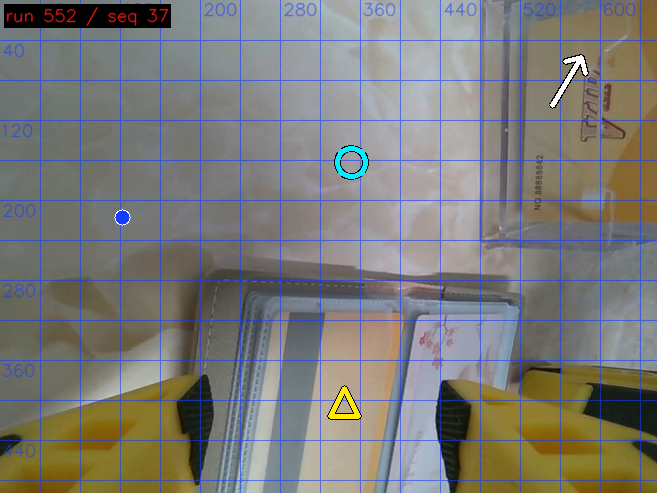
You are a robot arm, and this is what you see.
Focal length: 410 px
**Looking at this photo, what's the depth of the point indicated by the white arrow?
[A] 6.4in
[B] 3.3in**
A

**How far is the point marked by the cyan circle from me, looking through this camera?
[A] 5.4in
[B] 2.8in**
A

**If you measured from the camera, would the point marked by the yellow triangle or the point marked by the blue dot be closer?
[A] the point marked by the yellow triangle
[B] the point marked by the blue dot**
B

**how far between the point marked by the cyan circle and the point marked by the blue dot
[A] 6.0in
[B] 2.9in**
B

